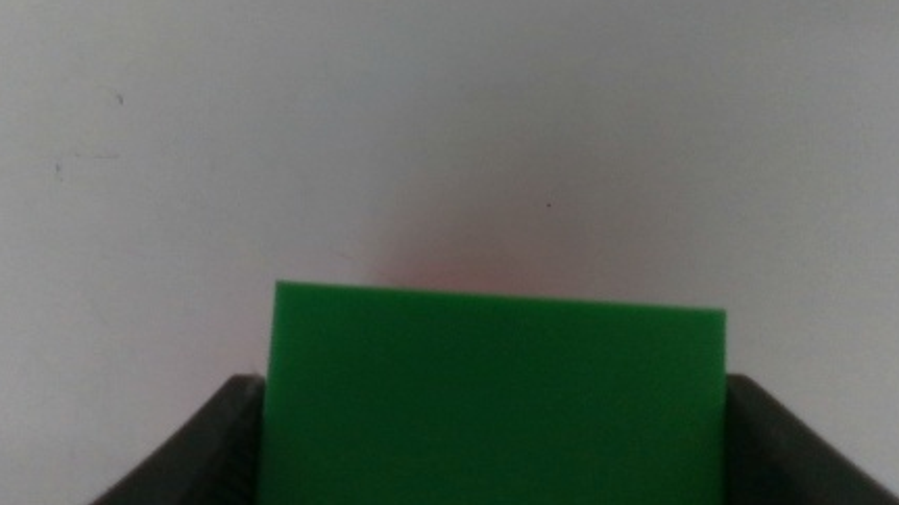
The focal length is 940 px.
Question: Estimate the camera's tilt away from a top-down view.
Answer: 1°

